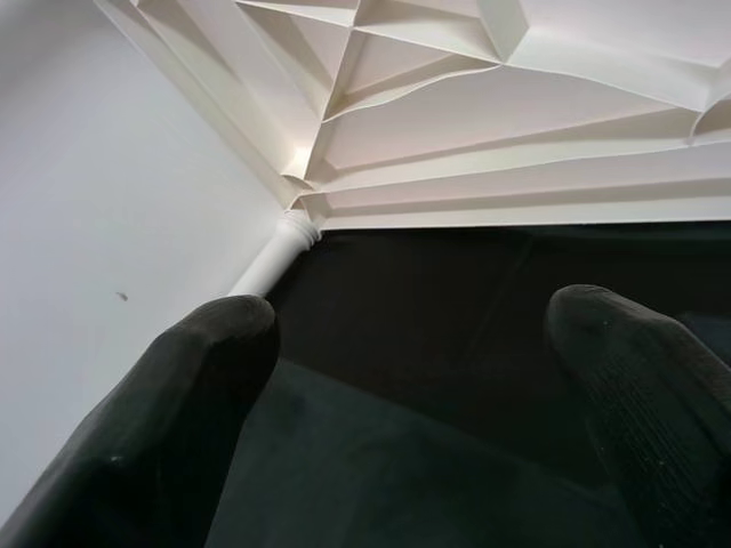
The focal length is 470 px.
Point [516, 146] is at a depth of 0.300 m.
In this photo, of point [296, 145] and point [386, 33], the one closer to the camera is point [386, 33].
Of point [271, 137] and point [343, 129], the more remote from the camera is point [271, 137].
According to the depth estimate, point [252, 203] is 0.552 m from the camera.
